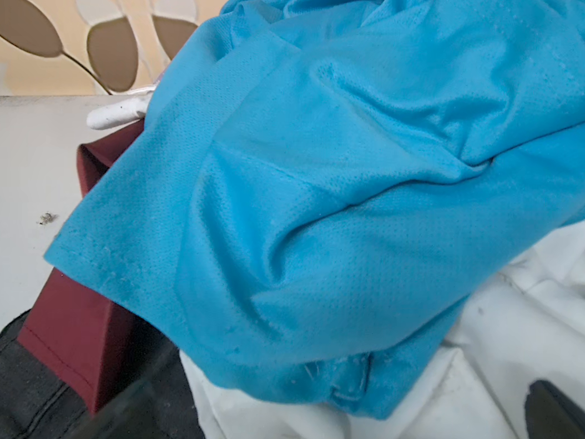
To get to the turquoise shirt seen at [372, 154] in this view, which way must the maroon garment seen at [72, 338] slide, left or right?
right

is the maroon garment seen at [72, 338] down or up from the turquoise shirt seen at [372, 154] in the frame
down

If the gripper moves 0.03 m forward, will its fingertips undershoot the maroon garment seen at [72, 338]? True or false?
true

